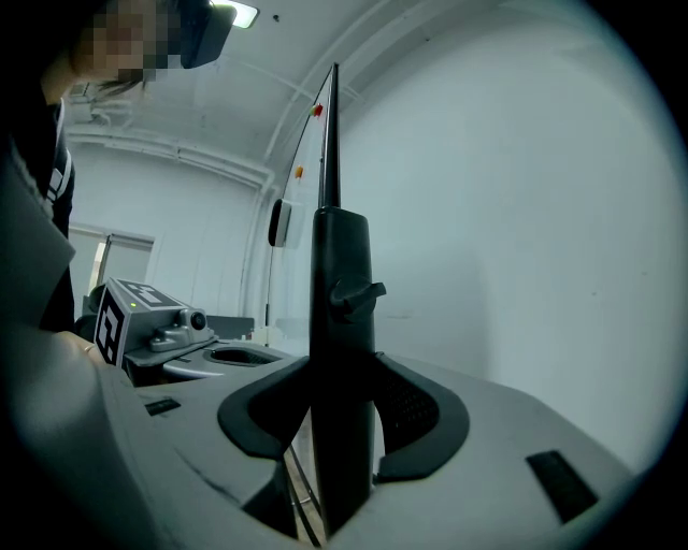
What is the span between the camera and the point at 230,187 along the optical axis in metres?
1.679

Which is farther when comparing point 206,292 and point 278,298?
point 206,292

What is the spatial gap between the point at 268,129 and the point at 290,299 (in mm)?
2427

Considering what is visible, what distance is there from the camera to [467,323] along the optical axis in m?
0.447

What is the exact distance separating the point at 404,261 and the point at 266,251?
1723 mm

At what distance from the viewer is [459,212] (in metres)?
0.521

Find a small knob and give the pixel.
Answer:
(360,292)

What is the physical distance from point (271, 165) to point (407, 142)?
206.1 cm

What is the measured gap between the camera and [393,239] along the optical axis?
73.3cm

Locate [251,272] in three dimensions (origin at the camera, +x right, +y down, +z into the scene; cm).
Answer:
(-110.4, 1.3, 173.1)

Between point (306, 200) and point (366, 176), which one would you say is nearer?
point (306, 200)

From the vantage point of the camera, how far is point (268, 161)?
171.3 cm

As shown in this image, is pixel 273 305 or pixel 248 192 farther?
pixel 248 192

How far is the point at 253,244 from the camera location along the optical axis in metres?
1.791

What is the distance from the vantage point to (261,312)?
5.627ft

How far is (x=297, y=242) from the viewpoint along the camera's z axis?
0.767 meters

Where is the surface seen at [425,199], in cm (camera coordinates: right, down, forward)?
(35.0, -31.8, 63.9)

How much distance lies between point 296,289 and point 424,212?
656 mm
